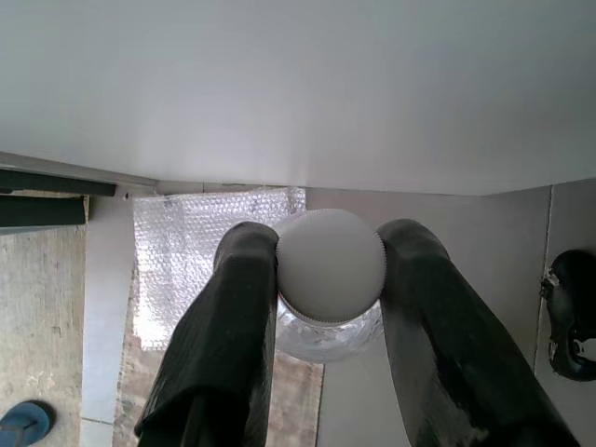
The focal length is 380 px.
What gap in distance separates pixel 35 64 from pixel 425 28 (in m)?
0.154

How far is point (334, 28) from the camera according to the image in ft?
0.369

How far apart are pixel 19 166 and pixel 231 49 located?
0.431 m

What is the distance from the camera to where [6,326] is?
843 millimetres

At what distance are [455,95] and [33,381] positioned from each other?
103.5cm

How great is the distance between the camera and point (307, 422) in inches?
27.00

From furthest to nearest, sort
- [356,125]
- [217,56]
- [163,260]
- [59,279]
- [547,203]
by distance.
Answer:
[59,279]
[163,260]
[547,203]
[356,125]
[217,56]

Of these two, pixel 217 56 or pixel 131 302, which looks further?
pixel 131 302

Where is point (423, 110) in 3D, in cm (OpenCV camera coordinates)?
(6.1, -5.6, 19.0)

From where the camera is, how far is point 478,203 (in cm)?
62.4

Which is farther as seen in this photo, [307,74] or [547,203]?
[547,203]

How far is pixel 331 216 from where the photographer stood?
0.095 meters

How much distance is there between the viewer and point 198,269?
69.1 centimetres

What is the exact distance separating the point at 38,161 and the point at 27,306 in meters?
0.553

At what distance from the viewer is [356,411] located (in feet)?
2.202

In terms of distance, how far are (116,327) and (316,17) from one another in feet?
2.552

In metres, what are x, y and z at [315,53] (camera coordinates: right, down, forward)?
(0.005, -0.059, 0.132)

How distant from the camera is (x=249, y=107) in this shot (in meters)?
0.207

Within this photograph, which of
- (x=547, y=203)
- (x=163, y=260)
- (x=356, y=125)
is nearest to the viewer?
(x=356, y=125)

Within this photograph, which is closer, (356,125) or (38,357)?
(356,125)

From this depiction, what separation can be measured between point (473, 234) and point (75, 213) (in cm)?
71.6

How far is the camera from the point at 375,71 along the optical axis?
145mm

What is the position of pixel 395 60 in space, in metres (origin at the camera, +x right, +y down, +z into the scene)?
(0.033, -0.057, 0.133)
